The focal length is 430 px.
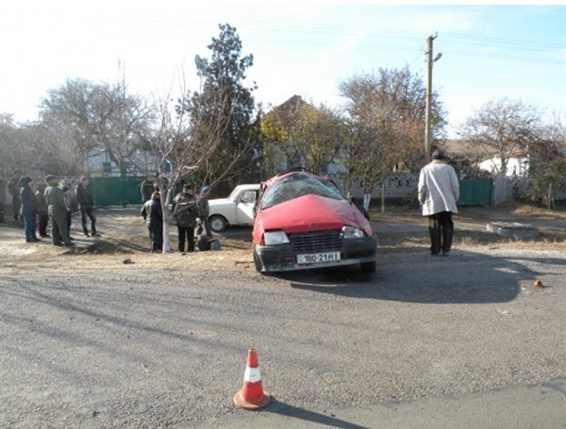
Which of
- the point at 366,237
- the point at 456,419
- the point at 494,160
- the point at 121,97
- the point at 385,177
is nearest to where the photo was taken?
the point at 456,419

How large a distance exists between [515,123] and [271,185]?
30350 mm

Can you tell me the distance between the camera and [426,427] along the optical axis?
2.69 m

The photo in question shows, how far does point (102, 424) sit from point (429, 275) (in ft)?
15.4

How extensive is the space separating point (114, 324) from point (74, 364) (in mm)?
857

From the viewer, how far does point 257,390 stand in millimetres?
2922

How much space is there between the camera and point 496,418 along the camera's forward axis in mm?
2777

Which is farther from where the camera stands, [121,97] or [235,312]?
[121,97]

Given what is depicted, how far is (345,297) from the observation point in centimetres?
521

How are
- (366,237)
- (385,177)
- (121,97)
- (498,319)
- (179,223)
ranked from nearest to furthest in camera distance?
(498,319) < (366,237) < (179,223) < (121,97) < (385,177)

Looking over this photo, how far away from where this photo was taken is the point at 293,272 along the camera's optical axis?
6.39 metres

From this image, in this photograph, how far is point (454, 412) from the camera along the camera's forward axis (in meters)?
2.84

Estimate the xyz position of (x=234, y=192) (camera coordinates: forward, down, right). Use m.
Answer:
(16.00, -0.81, -1.82)

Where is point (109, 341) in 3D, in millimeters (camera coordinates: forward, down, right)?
(3986, 1186, -1611)

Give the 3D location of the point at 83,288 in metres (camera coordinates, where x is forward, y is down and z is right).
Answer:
(5.69, 0.98, -2.65)

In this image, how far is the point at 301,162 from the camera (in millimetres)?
20750

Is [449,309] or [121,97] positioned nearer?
[449,309]

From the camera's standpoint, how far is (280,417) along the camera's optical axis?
2803mm

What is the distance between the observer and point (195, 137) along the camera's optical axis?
38.4 feet

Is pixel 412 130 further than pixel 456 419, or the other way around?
pixel 412 130

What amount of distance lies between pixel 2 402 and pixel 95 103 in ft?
123

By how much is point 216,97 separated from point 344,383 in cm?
1514

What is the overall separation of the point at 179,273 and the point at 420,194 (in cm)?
408
